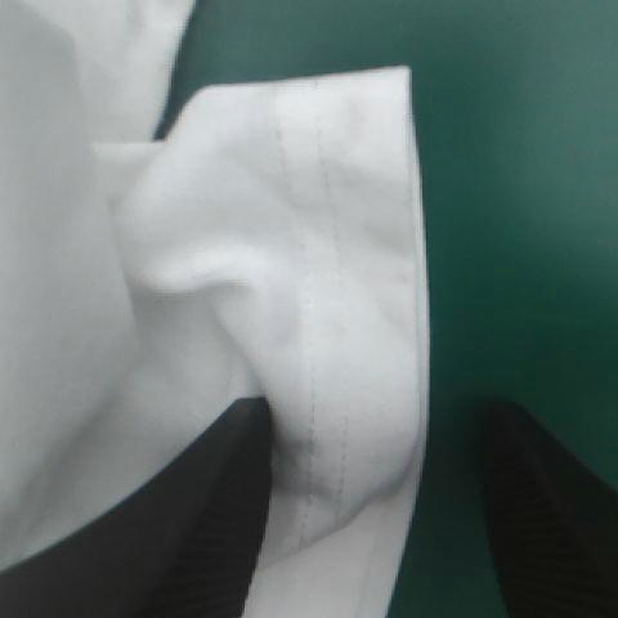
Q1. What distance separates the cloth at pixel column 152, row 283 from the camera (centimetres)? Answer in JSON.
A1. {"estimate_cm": 10.9}

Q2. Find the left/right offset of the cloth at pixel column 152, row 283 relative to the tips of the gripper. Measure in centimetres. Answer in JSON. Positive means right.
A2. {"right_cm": -3.8}

